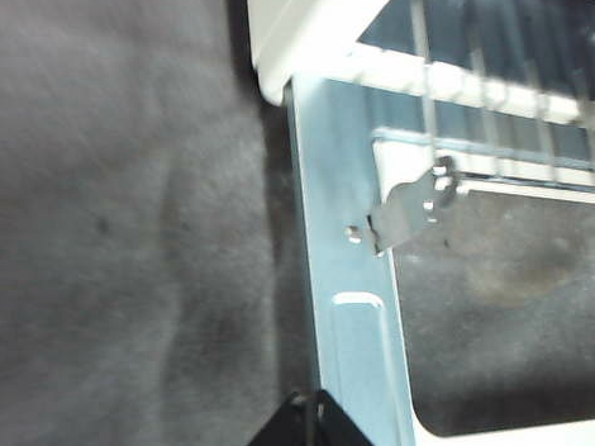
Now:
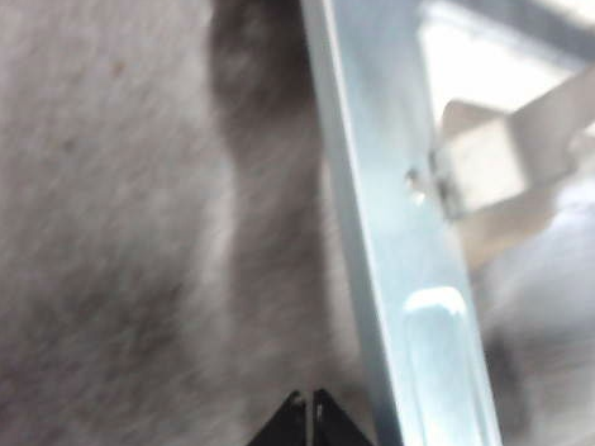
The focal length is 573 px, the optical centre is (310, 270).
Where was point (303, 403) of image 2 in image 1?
on the gripper
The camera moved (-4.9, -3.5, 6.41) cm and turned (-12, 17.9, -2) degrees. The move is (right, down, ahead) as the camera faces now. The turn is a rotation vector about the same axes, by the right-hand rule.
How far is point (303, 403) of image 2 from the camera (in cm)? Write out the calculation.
Match in image 1: it moves with the camera, so can't triangulate
Depth by eye ≈ 10.9 cm
